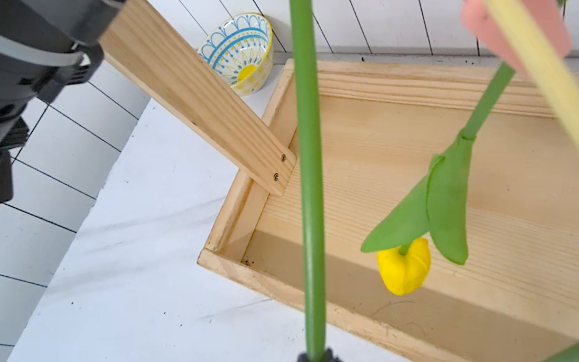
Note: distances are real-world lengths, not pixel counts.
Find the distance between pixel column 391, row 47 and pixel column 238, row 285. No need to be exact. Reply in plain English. The Euclidean distance from pixel column 391, row 47 to pixel column 238, row 285 measures 312 mm.
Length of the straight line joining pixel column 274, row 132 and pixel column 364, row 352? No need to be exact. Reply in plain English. Measured in 3D, the distance from pixel column 274, row 132 to pixel column 364, row 352 is 224 mm.
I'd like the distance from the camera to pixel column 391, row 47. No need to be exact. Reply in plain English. In camera coordinates, pixel column 391, row 47 has a depth of 479 mm.
